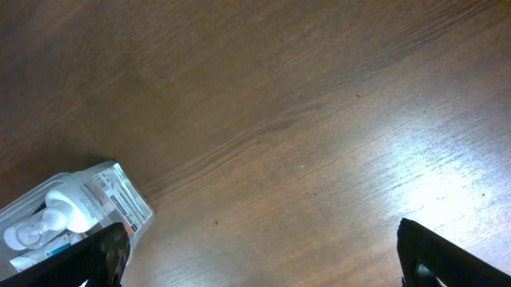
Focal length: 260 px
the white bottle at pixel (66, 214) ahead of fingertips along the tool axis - 15.2 cm.
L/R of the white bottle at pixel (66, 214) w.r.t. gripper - Left.
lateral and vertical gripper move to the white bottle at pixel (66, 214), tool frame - Left by 20.8 cm / down by 12.0 cm.
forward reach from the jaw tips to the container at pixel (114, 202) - 20.0 cm.
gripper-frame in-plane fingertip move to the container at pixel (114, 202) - Left by 18.2 cm / down by 13.9 cm.
